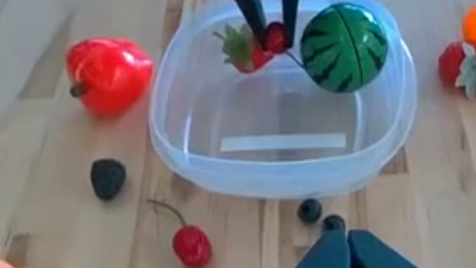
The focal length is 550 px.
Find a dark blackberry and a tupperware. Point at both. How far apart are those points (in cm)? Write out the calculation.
Dark blackberry: at (109, 178), depth ~ 36.9 cm
Tupperware: at (276, 150), depth ~ 39.2 cm
Offset in the image plane ~ 11.4 cm
Depth offset = 39.2 - 36.9 = 2.3 cm
Distance = sqrt(offset in the image plane**2 + depth offset**2) = sqrt(11.4**2 + 2.3**2) = 11.6 cm
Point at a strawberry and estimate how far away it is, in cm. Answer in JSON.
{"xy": [456, 67], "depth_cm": 40.9}
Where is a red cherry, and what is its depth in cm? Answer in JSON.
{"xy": [192, 246], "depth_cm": 33.2}
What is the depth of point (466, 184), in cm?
36.2
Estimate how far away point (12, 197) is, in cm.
38.3
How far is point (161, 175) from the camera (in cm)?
38.7
